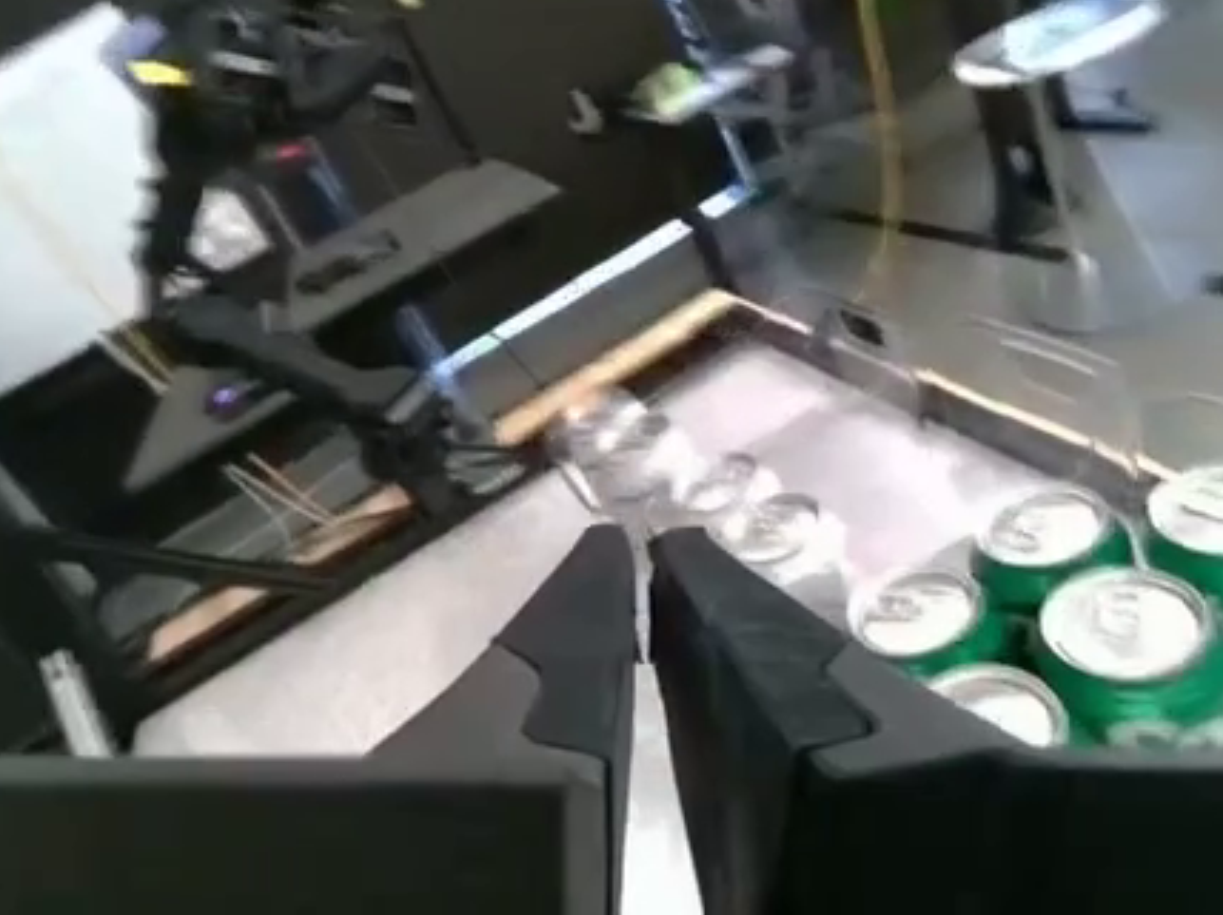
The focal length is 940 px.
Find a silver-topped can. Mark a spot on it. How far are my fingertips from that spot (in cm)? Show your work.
Where the fingertips would meet: pixel (654, 564), depth ≈ 10.9 cm
Silver-topped can: pixel (996, 691), depth ≈ 34.3 cm
Ahead = object depth - fingertip depth = 34.3 - 10.9 = 23.4 cm
Right of the fingertips ≈ 14.9 cm
Down from the fingertips ≈ 8.7 cm
Straight-line distance = √(ahead² + right² + down²) = √(23.4² + 14.9² + 8.7²) = 29.1 cm
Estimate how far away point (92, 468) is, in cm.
314.7
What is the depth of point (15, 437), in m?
3.08
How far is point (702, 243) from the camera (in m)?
3.21
